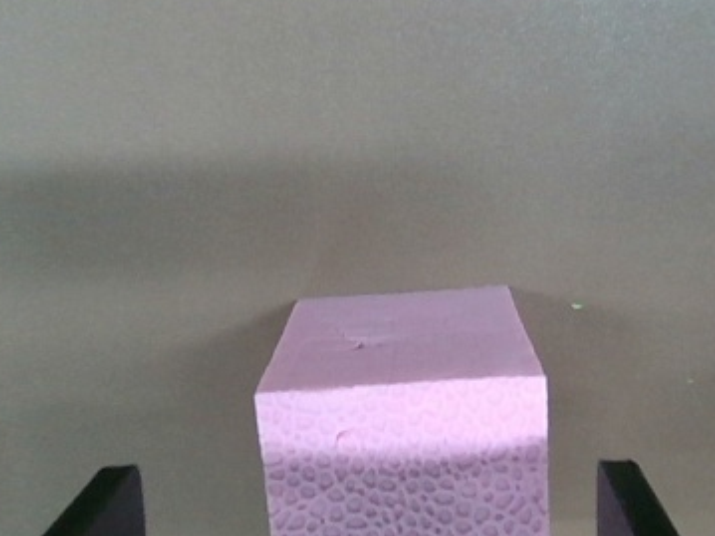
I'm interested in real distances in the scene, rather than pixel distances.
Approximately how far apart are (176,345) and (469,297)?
84mm

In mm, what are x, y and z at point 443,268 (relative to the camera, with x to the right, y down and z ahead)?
(24, 0, 215)

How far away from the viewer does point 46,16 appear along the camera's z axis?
202 millimetres

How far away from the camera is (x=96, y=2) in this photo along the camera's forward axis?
0.201 meters

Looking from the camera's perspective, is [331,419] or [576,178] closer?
[331,419]

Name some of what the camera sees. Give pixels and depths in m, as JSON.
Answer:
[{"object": "pale pink cube", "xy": [407, 463], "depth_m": 0.162}]

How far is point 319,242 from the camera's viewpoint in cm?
21.5

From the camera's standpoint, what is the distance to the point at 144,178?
21.2cm

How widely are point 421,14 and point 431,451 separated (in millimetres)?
110

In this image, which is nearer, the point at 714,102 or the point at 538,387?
the point at 538,387

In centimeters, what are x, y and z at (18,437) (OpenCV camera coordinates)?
(-9.7, 4.8, 23.4)

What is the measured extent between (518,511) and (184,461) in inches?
4.33

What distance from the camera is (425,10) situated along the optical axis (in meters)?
0.197

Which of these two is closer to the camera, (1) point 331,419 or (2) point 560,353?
(1) point 331,419

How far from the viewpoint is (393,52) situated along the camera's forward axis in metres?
0.200

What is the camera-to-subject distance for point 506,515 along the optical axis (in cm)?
16.3

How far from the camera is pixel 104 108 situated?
0.682ft

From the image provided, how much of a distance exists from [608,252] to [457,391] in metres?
0.079
